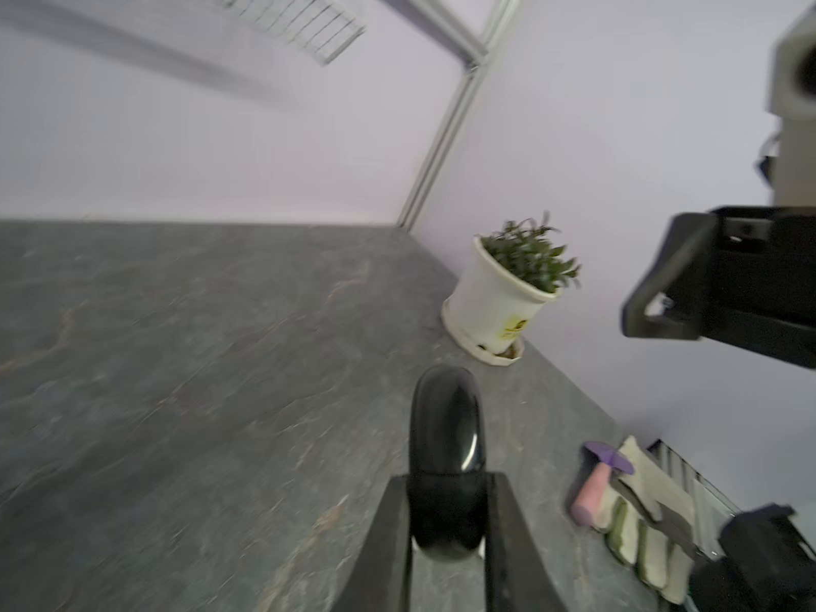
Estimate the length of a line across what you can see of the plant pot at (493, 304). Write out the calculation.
Physical span: about 14.0 cm
Edge pixels: (463, 347), (512, 273)
Apparent span = sqrt((512 - 463)^2 + (347 - 273)^2) = 89 px
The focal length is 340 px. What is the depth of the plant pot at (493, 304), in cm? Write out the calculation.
Distance from the camera = focal length * physical span / apparent span = 340 * 14.0 / 89 = 53.5 cm
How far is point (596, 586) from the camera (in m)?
0.357
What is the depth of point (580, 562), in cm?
36.9
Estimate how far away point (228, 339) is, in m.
0.361
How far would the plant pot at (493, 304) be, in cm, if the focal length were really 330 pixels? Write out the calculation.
Distance from the camera = focal length * physical span / apparent span = 330 * 14.0 / 89 = 51.9 cm
